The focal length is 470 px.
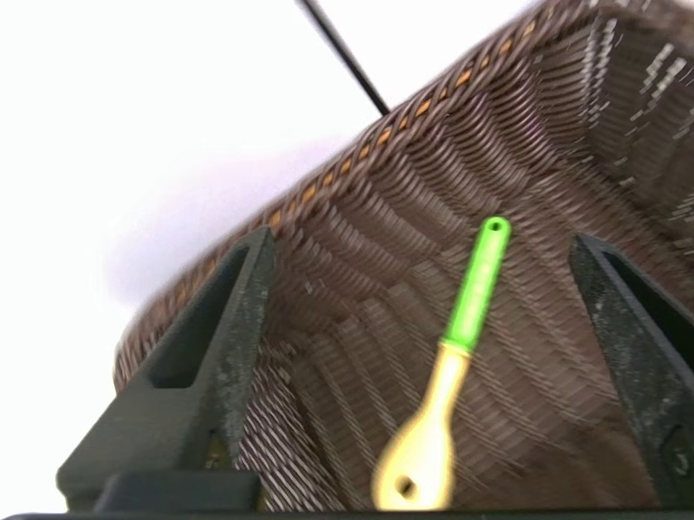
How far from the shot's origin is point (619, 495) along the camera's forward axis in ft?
0.571

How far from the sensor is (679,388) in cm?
7.7

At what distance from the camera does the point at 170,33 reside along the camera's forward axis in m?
0.147

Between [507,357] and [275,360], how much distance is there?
0.469ft

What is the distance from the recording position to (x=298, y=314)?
10.92 inches

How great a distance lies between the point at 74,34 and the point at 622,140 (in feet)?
0.745

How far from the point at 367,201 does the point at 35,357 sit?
0.613ft

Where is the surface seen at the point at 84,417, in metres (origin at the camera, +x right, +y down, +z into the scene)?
(-0.170, 0.102, 0.314)

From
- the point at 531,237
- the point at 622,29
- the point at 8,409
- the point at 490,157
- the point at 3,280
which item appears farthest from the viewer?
the point at 8,409

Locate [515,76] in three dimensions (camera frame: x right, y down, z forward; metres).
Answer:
(0.074, -0.080, 0.198)

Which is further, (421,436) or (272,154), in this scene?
(421,436)

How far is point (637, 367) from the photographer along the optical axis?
91 millimetres

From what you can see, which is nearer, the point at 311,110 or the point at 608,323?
the point at 608,323

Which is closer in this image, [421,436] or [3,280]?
[3,280]

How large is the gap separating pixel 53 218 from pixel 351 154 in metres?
0.120

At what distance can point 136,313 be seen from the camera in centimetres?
24.9

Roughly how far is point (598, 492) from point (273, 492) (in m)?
0.159

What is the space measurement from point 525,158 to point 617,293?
0.550 ft

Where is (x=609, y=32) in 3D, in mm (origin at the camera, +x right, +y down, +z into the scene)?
(107, -93, 182)

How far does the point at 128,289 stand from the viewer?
0.233m

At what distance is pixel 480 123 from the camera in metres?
0.212

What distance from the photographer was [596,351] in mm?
229

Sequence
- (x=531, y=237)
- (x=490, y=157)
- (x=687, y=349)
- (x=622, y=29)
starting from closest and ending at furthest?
(x=687, y=349) → (x=622, y=29) → (x=490, y=157) → (x=531, y=237)
